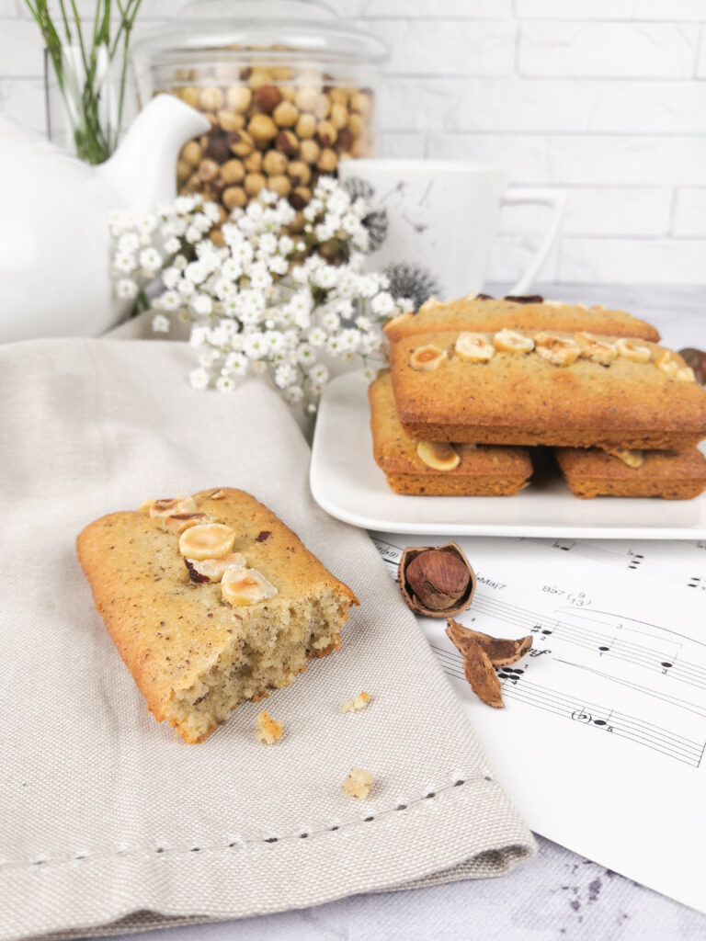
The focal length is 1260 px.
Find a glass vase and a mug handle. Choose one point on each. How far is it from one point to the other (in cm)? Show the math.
Glass vase: at (87, 104), depth: about 66.9 cm
Mug handle: at (552, 228), depth: about 70.3 cm
Offset in the image plane: about 25.8 cm
Depth offset = 70.3 - 66.9 = 3.4 cm
Straight-line distance = sqrt(offset in the image plane^2 + depth offset^2) = sqrt(25.8^2 + 3.4^2) = 26.0 cm
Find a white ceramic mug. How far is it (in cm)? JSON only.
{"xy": [449, 218], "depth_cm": 66.6}
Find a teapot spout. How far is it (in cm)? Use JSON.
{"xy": [152, 153], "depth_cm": 61.9}
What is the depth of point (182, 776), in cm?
41.2
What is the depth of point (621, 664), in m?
0.449
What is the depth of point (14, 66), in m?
0.846
